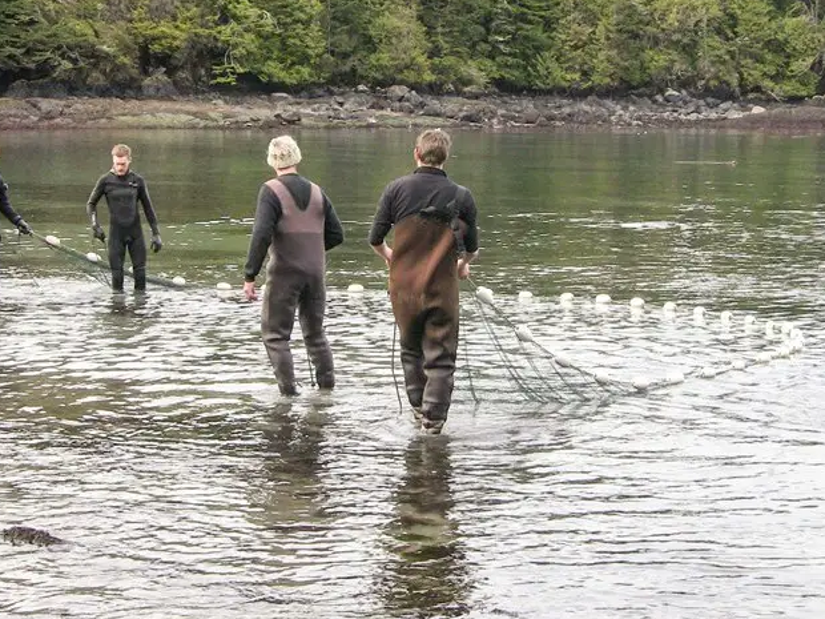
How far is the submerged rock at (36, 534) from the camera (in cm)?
807.0
